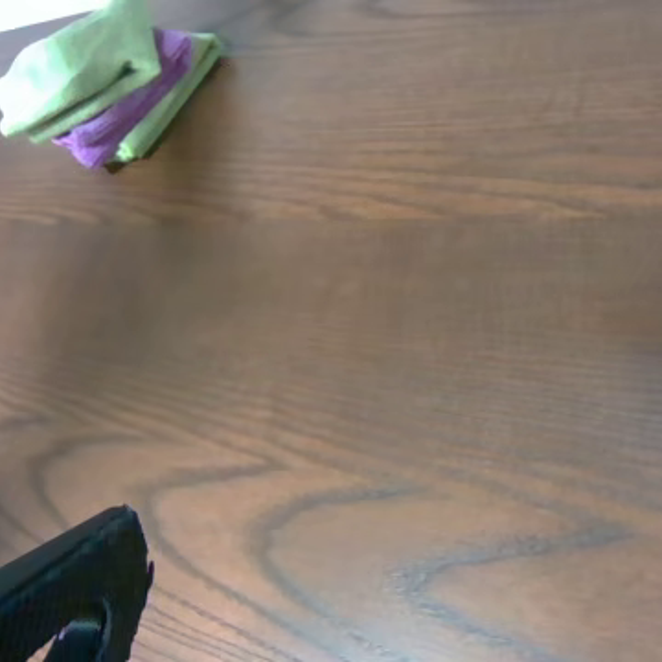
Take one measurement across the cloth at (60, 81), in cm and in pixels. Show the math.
Physical size ≈ 15.9 cm
Opposite edges: (3, 112), (151, 32)
Size in the image = √((151 − 3)² + (112 − 32)²) = 168 px
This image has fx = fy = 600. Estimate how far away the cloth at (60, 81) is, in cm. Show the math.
Distance = focal length × physical size ÷ size in the image = 600 × 15.9 ÷ 168 = 56.8 cm
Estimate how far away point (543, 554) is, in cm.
28.1
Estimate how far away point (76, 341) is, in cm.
47.8
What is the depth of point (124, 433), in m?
0.412
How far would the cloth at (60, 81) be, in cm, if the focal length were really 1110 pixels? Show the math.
Distance = focal length × physical size ÷ size in the image = 1110 × 15.9 ÷ 168 = 105.1 cm
